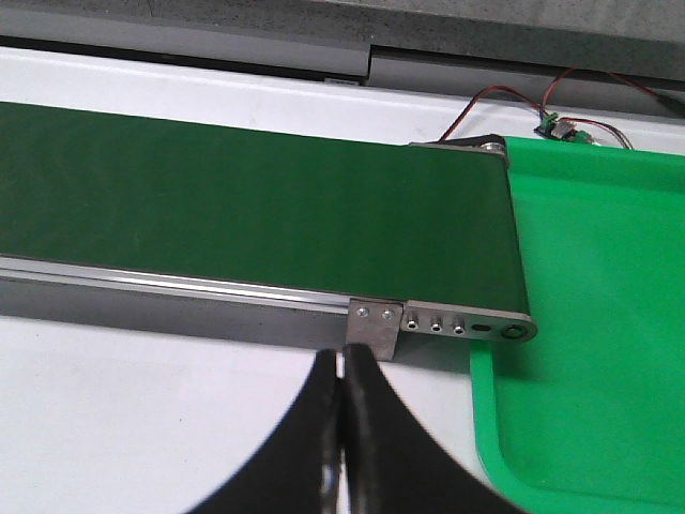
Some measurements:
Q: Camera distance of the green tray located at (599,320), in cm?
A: ~39.0 centimeters
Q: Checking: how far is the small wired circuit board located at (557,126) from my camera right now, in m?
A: ~0.530 meters
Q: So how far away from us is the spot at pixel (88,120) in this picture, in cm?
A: ~40.5 centimeters
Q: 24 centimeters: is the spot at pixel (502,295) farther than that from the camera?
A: yes
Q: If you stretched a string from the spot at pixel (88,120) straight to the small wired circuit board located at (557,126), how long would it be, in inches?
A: ~16.9 inches
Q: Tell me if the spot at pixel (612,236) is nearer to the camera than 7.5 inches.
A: no
